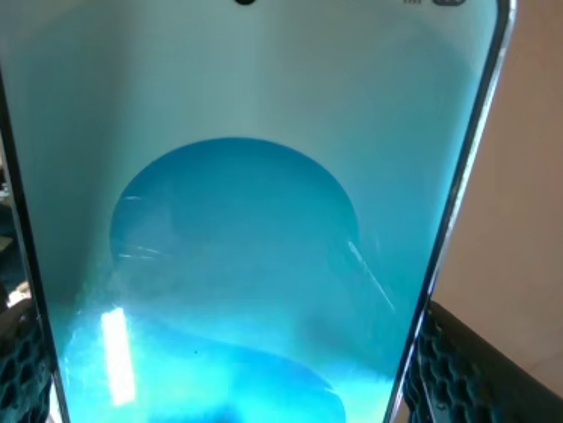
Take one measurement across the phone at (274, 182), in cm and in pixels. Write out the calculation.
Physical span ≈ 7.2 cm
Opposite edges: (9, 182), (464, 182)
Apparent span = 464 − 9 = 455 px
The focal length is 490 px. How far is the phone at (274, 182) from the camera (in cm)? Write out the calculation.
Depth = focal length × physical span ÷ apparent span = 490 × 7.2 ÷ 455 = 7.8 cm
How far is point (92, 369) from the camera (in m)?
0.10
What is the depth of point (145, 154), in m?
0.08
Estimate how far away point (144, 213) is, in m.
0.08
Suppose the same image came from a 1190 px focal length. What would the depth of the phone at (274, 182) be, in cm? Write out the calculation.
Depth = focal length × physical span ÷ apparent span = 1190 × 7.2 ÷ 455 = 18.8 cm
